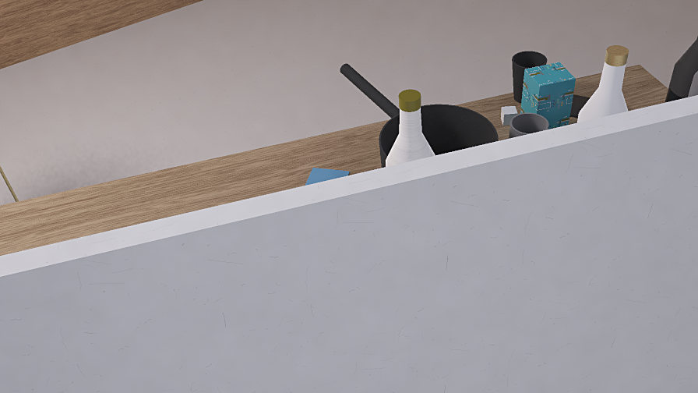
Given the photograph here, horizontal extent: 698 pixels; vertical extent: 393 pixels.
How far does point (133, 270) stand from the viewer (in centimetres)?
45.8

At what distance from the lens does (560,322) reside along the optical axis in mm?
628

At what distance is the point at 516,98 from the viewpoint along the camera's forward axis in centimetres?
141.9

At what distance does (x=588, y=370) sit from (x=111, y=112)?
2.316 m

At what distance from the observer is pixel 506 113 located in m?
1.351

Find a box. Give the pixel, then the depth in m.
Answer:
(548,93), 1.232 m

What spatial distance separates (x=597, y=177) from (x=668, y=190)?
0.075 meters

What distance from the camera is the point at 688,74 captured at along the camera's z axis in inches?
43.64

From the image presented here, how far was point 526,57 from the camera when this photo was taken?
1405mm

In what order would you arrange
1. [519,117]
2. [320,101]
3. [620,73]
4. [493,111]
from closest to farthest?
1. [620,73]
2. [519,117]
3. [493,111]
4. [320,101]

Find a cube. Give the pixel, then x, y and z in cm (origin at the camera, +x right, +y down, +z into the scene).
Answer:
[508,115], at (31.3, -16.0, 135.0)

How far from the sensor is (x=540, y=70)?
125.4 cm

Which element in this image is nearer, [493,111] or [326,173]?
[326,173]

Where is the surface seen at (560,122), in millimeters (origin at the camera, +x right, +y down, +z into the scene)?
(395, -139, 1282)

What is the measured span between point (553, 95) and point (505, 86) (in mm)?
1353

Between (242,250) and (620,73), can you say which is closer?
(242,250)

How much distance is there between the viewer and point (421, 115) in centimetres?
124.3

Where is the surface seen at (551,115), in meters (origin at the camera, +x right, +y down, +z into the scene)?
(0.373, -0.150, 1.266)

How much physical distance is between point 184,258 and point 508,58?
243.5 cm
